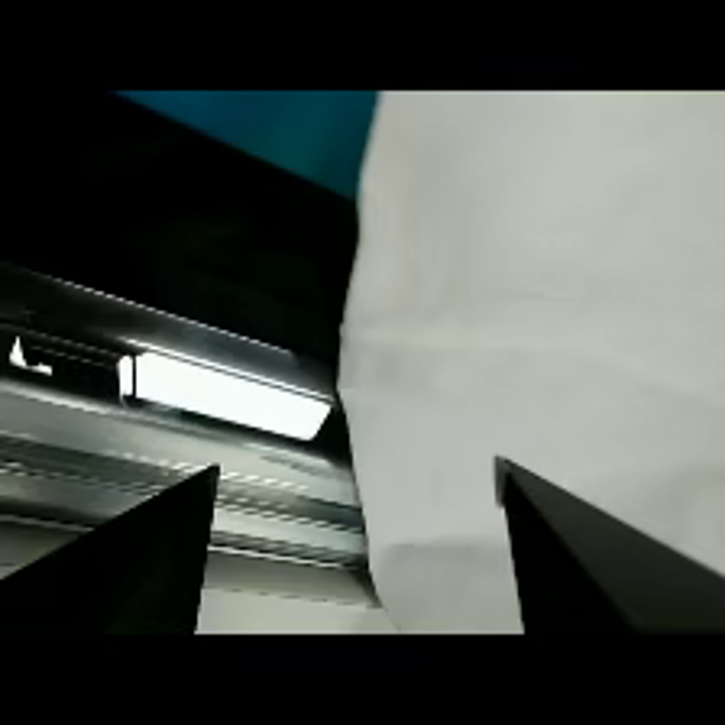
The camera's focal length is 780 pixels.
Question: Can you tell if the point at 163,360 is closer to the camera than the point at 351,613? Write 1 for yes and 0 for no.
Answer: 1

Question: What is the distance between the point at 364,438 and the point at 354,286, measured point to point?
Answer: Roughly 4.8cm.

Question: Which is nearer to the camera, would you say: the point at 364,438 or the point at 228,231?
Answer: The point at 228,231.

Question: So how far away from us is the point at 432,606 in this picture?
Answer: Roughly 26.6cm.

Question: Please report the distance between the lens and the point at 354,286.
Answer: Roughly 18.2cm.

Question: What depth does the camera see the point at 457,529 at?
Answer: Roughly 24.4cm.

